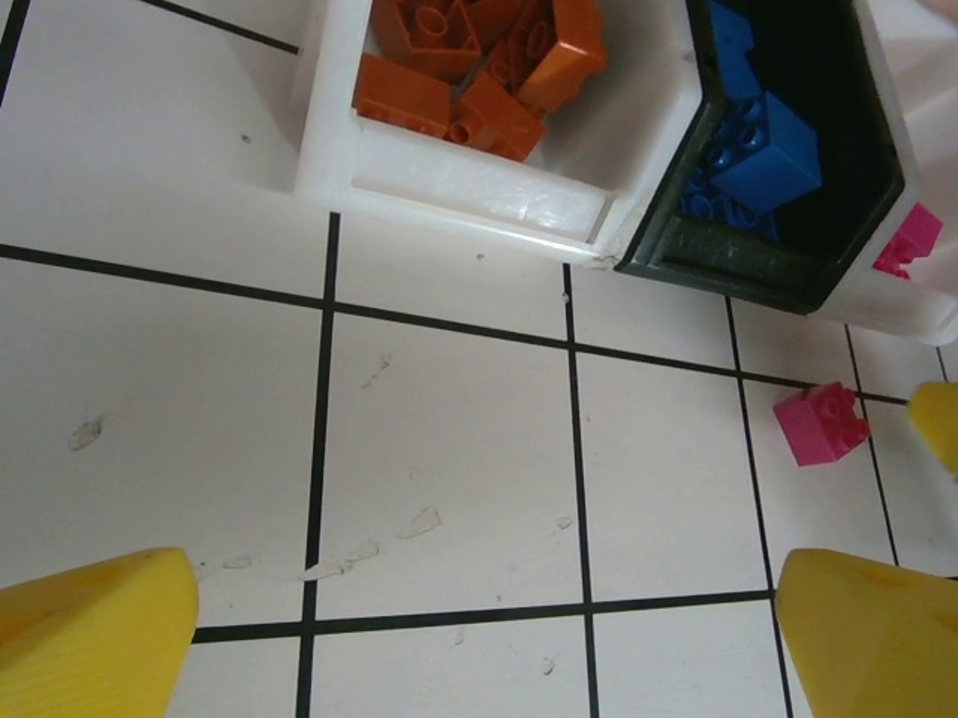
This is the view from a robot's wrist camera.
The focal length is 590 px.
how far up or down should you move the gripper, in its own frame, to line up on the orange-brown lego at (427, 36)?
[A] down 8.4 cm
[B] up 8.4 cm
[B] up 8.4 cm
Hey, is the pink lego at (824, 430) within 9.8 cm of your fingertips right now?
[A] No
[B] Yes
[A] No
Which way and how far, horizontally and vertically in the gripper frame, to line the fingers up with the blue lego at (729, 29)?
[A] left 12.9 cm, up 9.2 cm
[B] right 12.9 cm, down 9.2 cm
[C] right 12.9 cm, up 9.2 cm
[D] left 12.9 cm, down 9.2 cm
[C] right 12.9 cm, up 9.2 cm
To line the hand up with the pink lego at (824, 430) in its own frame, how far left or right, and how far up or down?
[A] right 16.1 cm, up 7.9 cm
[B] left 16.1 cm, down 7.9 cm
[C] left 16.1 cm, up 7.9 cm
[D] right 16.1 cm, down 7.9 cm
[D] right 16.1 cm, down 7.9 cm
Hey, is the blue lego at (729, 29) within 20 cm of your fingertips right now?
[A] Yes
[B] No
[B] No
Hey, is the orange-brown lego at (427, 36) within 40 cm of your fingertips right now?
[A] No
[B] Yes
[B] Yes
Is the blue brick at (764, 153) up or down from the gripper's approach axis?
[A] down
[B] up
[B] up
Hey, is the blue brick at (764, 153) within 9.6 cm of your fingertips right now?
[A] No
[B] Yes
[A] No
